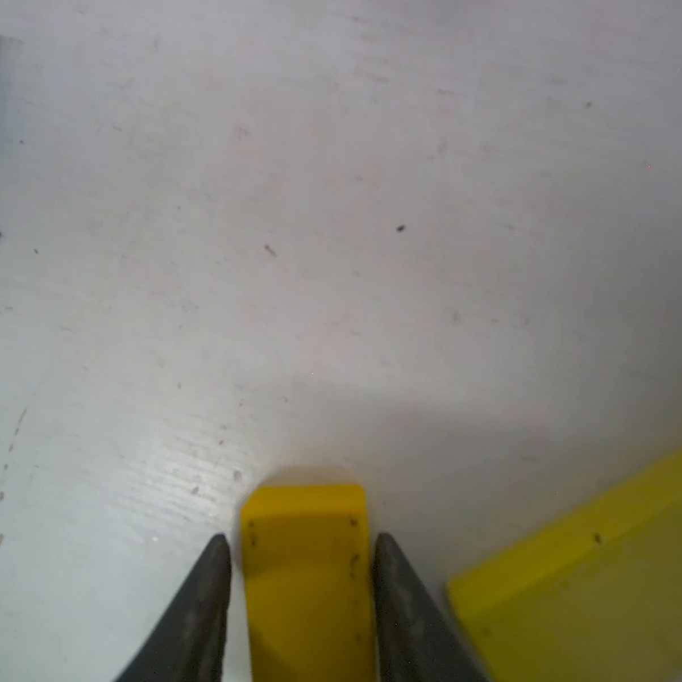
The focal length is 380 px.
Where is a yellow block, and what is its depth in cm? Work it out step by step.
Position in the image: (306, 589)
Opposite edges: (245, 588), (370, 581)
Size in pixels = √((370 - 245)² + (588 - 581)²) = 125 px
True size ≈ 2.7 cm
Depth = focal length · true size / size in pixels = 380 · 2.7 / 125 = 8.2 cm
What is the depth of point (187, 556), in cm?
10.2
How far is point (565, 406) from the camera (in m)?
0.089
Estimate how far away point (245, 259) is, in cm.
9.7
